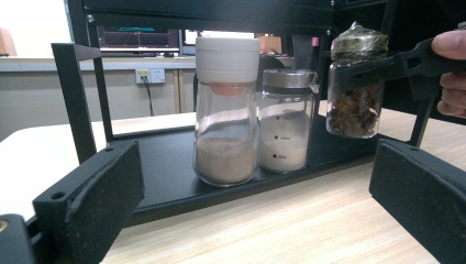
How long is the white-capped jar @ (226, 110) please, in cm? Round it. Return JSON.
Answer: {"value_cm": 16}
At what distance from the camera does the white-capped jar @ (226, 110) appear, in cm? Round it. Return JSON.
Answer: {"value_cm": 25}
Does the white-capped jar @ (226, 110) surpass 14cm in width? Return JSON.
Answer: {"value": false}
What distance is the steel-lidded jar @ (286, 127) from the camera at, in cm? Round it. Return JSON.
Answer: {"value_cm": 30}
